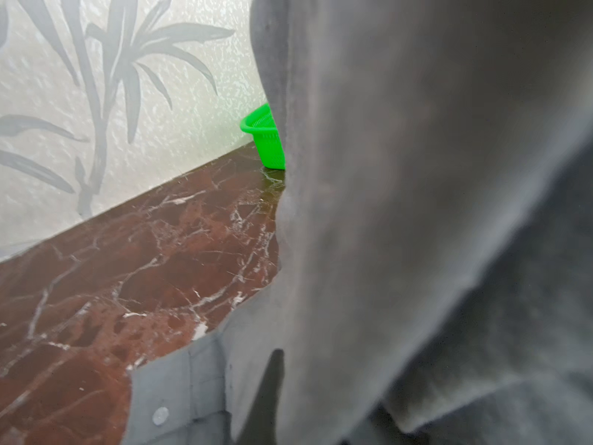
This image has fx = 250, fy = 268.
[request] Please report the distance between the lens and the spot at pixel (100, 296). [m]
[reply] Roughly 0.321m.
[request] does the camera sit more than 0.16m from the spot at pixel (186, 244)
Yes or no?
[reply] Yes
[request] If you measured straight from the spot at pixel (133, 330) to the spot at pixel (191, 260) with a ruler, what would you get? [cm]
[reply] Just about 10.5cm.
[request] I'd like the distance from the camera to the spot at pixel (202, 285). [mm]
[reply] 319mm.
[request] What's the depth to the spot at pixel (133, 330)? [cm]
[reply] The spot at pixel (133, 330) sits about 27.9cm away.
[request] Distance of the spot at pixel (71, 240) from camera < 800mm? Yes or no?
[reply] Yes
